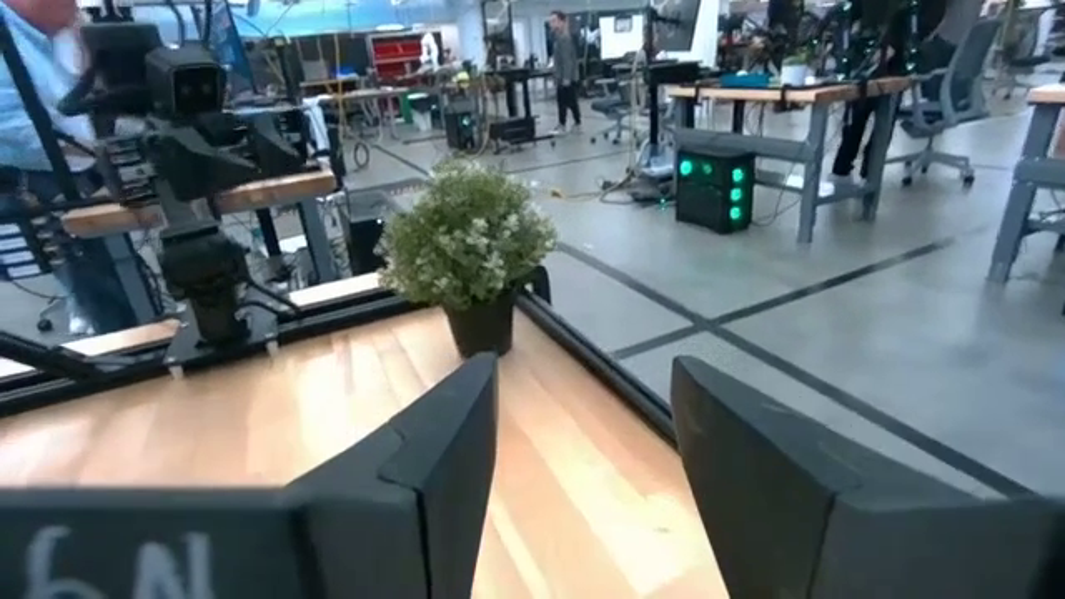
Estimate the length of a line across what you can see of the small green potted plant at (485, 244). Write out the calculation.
True span ≈ 15.5 cm
Opposite edges: (431, 305), (530, 195)
Span in pixels = sqrt((530 - 431)^2 + (305 - 195)^2) = 148 px
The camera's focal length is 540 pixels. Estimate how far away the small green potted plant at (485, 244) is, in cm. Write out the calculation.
Depth = focal length * true span / span in pixels = 540 * 15.5 / 148 = 56.6 cm
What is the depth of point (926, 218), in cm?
328.0
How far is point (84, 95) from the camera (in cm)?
49.2
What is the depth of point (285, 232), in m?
2.794
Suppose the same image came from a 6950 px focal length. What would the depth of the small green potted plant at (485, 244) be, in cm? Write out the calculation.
Depth = focal length * true span / span in pixels = 6950 * 15.5 / 148 = 727.9 cm
